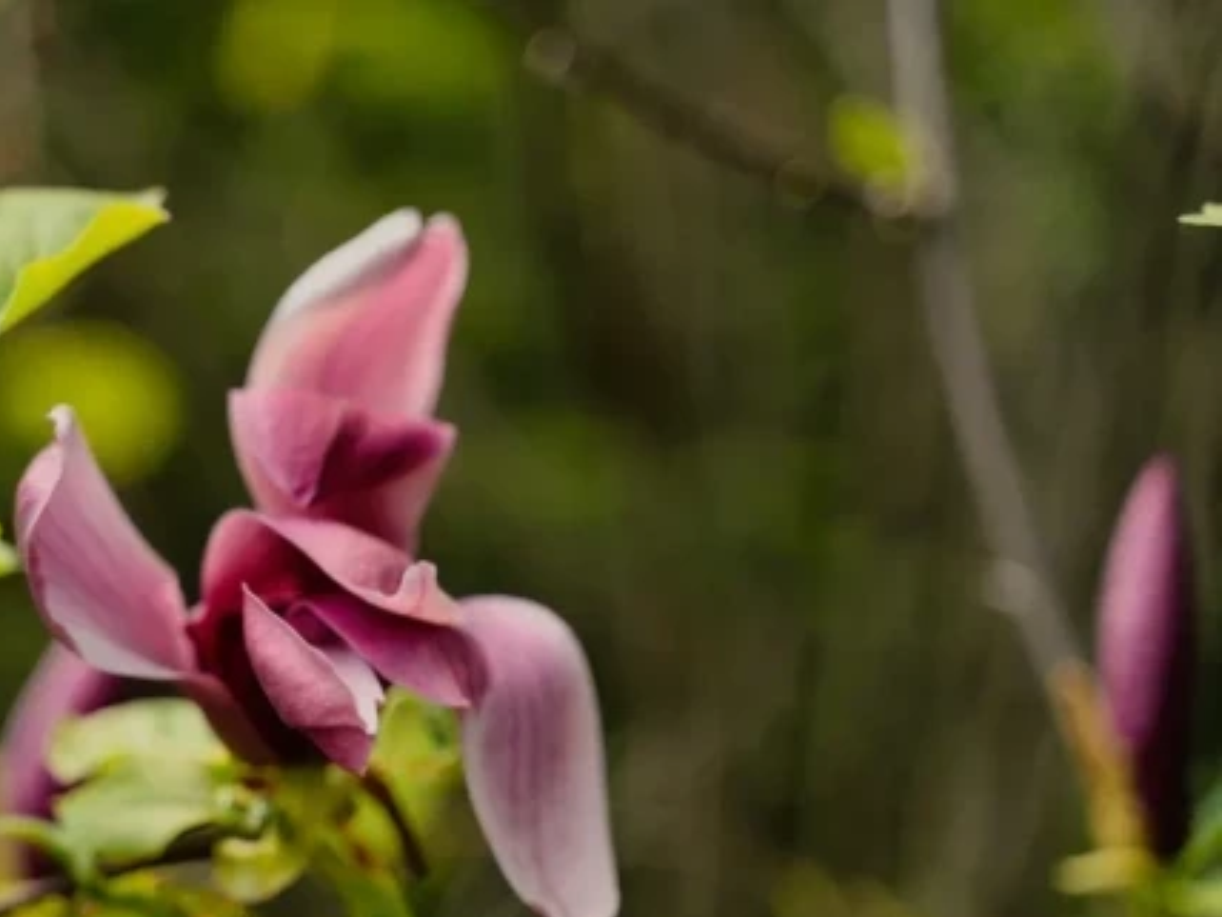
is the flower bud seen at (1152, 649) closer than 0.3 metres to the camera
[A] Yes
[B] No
B
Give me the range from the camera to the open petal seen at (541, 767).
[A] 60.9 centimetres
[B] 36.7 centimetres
A
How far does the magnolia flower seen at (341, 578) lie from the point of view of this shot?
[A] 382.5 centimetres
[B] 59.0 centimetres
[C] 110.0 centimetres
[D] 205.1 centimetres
B
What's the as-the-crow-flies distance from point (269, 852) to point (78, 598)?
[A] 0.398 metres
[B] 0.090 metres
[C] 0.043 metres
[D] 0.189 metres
B
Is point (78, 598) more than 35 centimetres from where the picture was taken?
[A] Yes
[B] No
A
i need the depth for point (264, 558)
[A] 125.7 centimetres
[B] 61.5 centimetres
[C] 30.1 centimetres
B
